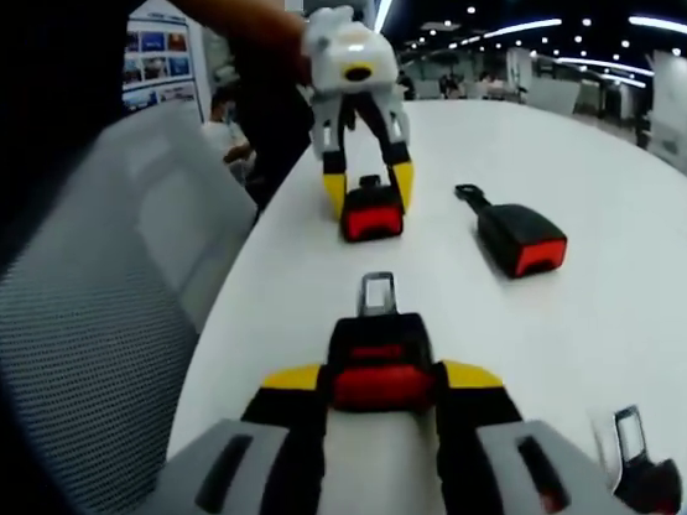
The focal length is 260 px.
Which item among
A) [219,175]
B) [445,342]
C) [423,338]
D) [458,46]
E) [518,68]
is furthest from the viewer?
[458,46]

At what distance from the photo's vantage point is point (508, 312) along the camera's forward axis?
13.7cm

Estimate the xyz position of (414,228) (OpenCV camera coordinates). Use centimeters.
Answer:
(6.4, -2.6, 23.0)

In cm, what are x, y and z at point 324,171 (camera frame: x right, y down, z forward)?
(-1.9, -8.1, 23.7)

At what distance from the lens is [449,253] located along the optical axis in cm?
19.4

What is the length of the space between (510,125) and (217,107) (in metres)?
1.888

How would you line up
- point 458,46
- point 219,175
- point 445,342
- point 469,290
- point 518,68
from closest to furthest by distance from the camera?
point 445,342 < point 469,290 < point 219,175 < point 518,68 < point 458,46

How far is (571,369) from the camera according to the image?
0.093 metres

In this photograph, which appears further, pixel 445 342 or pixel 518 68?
pixel 518 68

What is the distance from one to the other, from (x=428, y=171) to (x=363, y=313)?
0.855 feet

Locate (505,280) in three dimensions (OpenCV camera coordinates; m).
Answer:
(0.113, 0.017, 0.158)

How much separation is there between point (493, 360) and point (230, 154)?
1.896 metres

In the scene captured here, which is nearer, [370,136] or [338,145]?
[338,145]

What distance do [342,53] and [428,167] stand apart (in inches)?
8.96

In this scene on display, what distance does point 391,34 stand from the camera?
175.20 inches

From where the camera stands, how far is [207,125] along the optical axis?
4.979 feet

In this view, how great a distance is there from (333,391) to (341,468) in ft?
0.130

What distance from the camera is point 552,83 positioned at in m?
0.885

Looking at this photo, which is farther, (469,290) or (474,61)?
(474,61)

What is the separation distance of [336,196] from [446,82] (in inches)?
232.37

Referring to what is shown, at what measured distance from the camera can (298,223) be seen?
278 mm

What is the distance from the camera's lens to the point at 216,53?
168.9 centimetres

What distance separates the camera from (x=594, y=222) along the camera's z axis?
0.593ft
